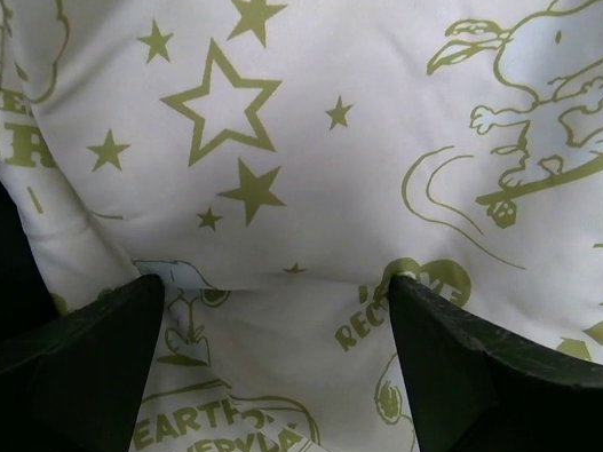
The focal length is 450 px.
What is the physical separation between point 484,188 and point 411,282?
36mm

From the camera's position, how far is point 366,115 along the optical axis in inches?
4.51

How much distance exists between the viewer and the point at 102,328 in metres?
0.101

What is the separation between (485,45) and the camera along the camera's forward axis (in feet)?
0.406

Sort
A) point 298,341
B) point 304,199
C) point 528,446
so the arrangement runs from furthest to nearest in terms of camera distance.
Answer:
1. point 298,341
2. point 304,199
3. point 528,446

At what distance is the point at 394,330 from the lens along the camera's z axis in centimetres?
14.1

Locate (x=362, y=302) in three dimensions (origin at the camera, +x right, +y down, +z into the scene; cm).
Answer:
(1.8, 2.3, 13.4)

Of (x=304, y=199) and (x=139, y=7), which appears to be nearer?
(x=139, y=7)

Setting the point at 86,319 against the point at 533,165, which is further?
the point at 533,165

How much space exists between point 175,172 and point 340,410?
0.094m

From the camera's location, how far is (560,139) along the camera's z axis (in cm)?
12.7

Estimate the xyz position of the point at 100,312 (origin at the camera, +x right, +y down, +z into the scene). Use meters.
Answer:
(-0.048, 0.021, 0.105)

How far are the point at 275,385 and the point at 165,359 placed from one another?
0.117 feet

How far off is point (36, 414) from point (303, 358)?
0.079m

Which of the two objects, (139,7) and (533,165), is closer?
(139,7)

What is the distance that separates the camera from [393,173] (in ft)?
0.411

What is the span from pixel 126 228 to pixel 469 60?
10.2 centimetres

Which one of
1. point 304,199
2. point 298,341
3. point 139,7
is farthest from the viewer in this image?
point 298,341

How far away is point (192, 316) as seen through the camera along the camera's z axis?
0.131m

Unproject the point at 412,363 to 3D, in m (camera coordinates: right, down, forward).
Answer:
(0.030, 0.037, 0.120)

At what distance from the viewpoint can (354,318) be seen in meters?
0.135

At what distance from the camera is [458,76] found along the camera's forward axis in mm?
125
